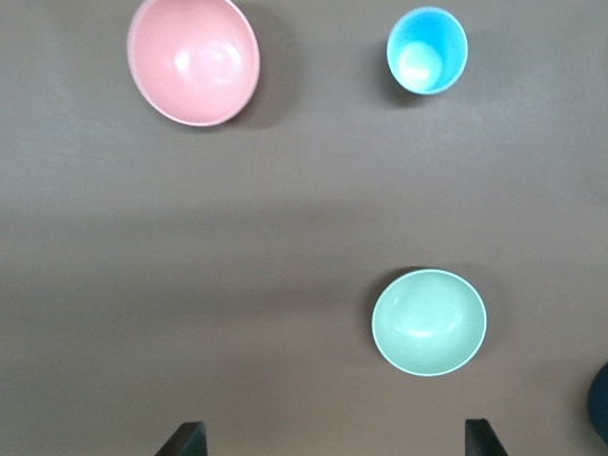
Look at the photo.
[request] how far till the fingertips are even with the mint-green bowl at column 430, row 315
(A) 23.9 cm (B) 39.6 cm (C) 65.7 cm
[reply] (B)
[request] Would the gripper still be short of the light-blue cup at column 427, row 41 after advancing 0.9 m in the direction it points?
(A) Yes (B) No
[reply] (B)
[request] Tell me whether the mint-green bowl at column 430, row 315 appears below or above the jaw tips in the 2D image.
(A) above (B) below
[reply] (A)
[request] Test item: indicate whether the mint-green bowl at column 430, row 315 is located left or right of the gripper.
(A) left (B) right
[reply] (B)
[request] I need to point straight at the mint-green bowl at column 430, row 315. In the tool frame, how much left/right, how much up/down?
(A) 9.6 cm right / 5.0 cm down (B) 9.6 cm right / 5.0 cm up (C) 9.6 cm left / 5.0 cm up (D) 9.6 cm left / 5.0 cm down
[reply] (A)
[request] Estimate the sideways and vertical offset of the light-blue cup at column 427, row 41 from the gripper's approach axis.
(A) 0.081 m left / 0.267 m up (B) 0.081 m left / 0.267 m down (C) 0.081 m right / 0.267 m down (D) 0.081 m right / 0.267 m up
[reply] (D)
